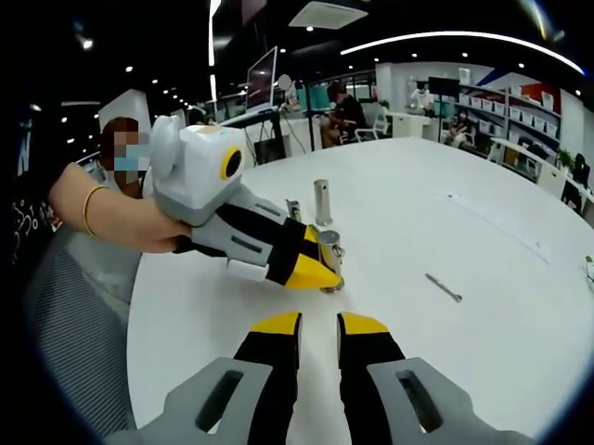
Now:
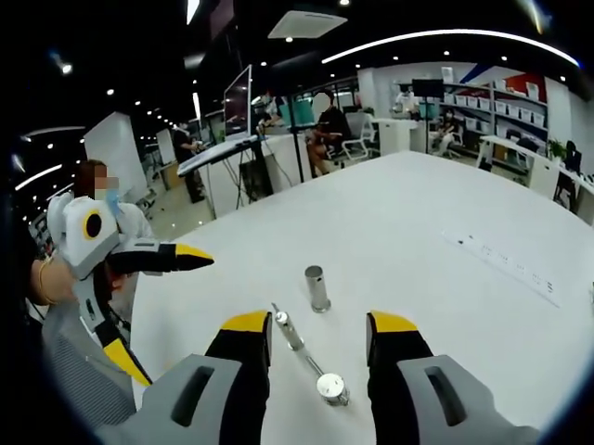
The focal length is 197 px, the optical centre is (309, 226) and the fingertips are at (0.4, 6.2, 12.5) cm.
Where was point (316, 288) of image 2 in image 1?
[322, 204]
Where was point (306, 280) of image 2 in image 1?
[314, 195]
